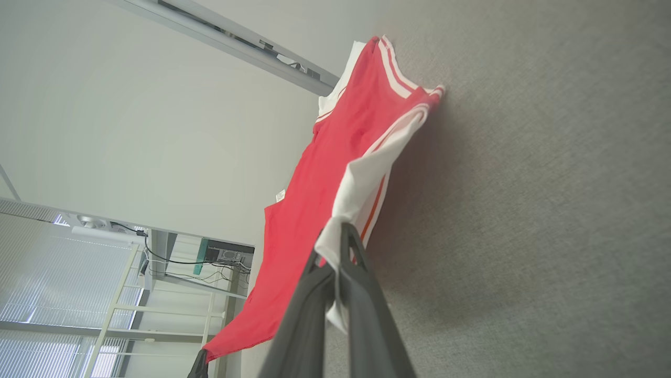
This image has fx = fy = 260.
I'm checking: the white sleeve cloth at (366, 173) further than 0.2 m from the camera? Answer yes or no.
no

